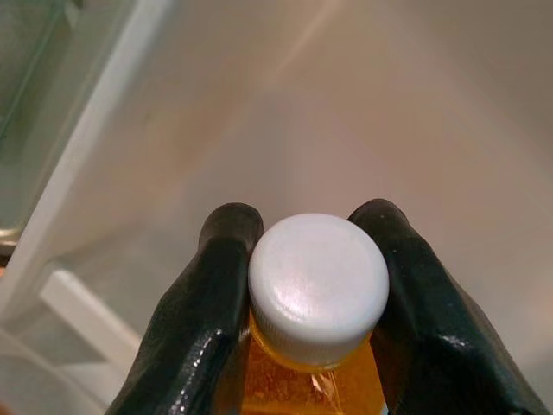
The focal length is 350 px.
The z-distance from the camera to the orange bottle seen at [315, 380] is seven centimetres.
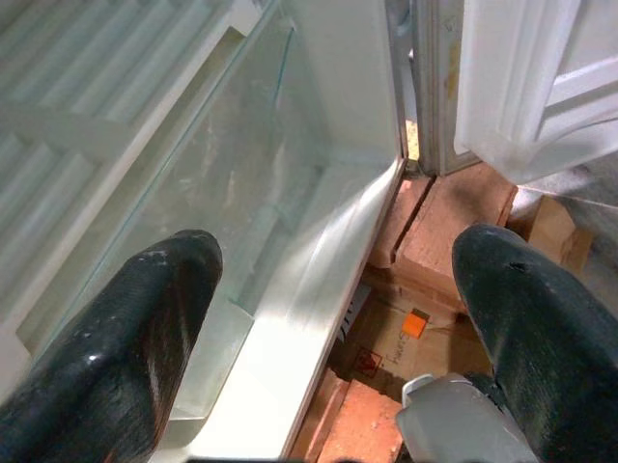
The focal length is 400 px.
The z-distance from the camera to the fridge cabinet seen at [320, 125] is forty-six centimetres.
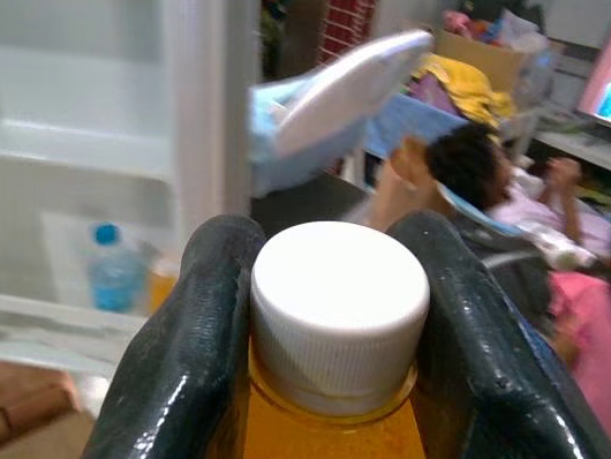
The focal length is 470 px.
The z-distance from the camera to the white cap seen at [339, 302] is seven centimetres.
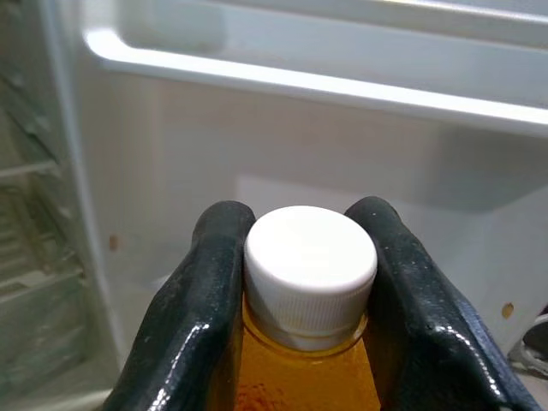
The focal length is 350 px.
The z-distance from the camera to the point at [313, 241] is seven centimetres.
